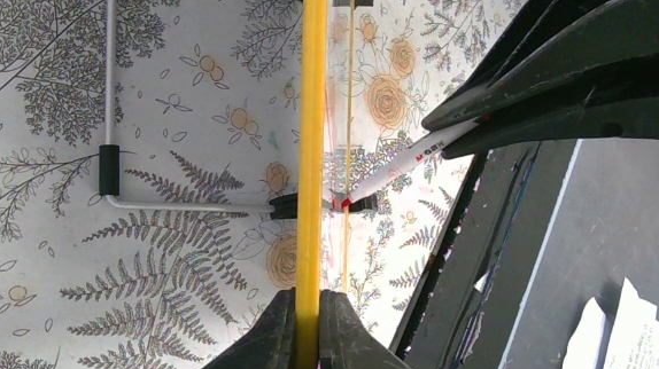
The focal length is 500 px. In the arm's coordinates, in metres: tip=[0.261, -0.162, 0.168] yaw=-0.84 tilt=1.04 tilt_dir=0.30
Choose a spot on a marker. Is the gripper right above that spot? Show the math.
Marker: at (442, 138)
Where the gripper would land: (156, 279)
Offset right in the picture: about 0.096 m
Offset up in the picture: about 0.070 m
Picture right, in the arm's axes = (cos(yaw), sin(yaw)) = (cos(-0.84), sin(-0.84)) = (0.667, -0.745)
Picture up, in the arm's axes = (-sin(yaw), cos(yaw)) = (0.745, 0.667)
Move = offset right * picture right + offset up * picture up = 0.096 * (0.667, -0.745) + 0.070 * (0.745, 0.667) = (0.116, -0.025) m
Goal = tip + move = (0.261, -0.162) + (0.116, -0.025) = (0.377, -0.187) m
Length of the move = sqrt(0.116^2 + (-0.025)^2) = 0.119 m
Lined up (within 0.02 m)? 0.119 >= 0.02, so no
